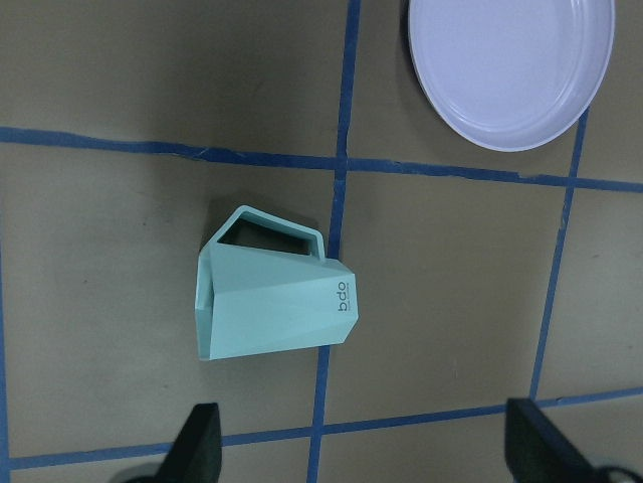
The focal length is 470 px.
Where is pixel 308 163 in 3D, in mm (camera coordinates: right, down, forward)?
(-12, -63, 366)

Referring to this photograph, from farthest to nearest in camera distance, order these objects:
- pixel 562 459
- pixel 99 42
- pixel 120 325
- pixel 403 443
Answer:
1. pixel 403 443
2. pixel 120 325
3. pixel 99 42
4. pixel 562 459

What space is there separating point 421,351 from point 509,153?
0.20m

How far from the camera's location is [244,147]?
348mm

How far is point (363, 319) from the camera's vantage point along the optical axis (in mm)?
411

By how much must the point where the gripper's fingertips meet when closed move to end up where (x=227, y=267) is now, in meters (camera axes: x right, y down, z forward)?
(-0.075, -0.042, 0.142)

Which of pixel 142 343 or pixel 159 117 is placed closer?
pixel 159 117

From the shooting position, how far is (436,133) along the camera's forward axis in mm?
396

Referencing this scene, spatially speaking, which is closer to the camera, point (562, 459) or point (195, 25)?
point (562, 459)

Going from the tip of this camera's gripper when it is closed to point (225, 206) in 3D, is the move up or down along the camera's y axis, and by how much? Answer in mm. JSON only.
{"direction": "up", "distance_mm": 85}

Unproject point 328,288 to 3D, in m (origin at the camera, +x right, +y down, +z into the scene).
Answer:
(0.003, 0.032, 0.328)

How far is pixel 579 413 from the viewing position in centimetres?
52.6

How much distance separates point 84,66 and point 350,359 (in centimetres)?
30.4

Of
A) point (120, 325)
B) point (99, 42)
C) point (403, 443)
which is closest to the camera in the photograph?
point (99, 42)

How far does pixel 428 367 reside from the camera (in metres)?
0.45

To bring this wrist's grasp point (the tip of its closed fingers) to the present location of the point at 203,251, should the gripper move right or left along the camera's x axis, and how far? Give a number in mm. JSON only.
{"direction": "left", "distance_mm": 96}

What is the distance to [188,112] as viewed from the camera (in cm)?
33.0

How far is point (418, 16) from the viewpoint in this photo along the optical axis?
0.35 m

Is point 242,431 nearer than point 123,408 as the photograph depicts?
No

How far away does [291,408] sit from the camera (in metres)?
0.41

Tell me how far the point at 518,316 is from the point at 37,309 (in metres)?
0.42

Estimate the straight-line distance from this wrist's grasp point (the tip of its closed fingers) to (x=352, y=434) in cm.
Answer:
29.7

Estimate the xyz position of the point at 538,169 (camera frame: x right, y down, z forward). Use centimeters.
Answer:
(20.2, -7.0, 43.9)

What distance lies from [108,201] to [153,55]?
104 mm

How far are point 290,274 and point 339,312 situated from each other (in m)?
0.04

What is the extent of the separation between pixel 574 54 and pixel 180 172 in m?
0.35

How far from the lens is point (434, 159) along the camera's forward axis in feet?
1.32
